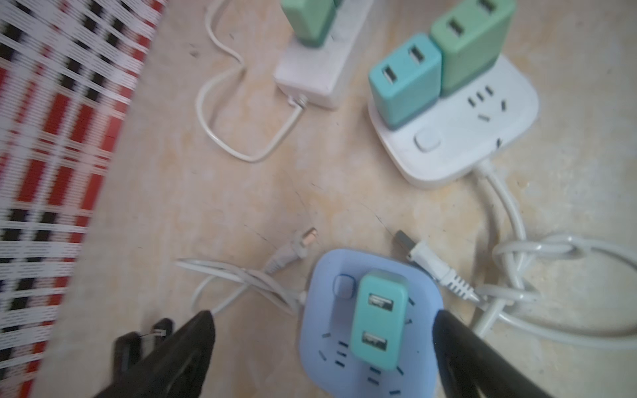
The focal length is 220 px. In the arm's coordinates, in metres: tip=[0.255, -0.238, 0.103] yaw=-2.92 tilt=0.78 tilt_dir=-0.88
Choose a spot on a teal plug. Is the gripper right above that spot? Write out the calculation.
Teal plug: at (383, 297)
Going straight down, the gripper lands at: (347, 305)
Error right in the image ~ 0.021 m
Error up in the image ~ 0.006 m
Image right, in the arm's axes = (cos(yaw), sin(yaw)) = (cos(-2.92), sin(-2.92)) = (-0.976, -0.220)
Image up, in the arm's axes = (-sin(yaw), cos(yaw)) = (0.220, -0.976)
Move = error right * image right + error up * image up = 0.021 * (-0.976, -0.220) + 0.006 * (0.220, -0.976) = (-0.019, -0.010) m
New position = tip + move = (0.255, -0.238) + (-0.019, -0.010) = (0.236, -0.248) m
Distance to move = sqrt((-0.019)**2 + (-0.010)**2) = 0.021 m
Lined up (within 0.02 m)? 0.021 >= 0.02, so no
